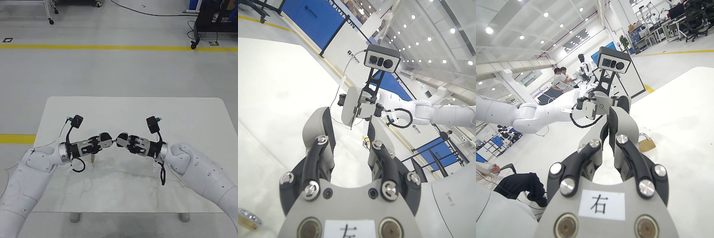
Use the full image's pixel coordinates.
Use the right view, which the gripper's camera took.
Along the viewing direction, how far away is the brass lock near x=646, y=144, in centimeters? The camera is 28.2cm from the brass lock near x=646, y=144.
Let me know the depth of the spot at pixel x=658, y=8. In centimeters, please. Somewhere near 421.8cm.
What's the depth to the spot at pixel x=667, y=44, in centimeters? The depth is 399.4cm.
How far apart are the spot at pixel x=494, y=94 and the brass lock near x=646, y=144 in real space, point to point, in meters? Straight line: 7.339m.
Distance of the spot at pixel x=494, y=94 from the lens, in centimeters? Depth: 530.4cm.
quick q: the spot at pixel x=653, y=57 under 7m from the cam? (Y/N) Y
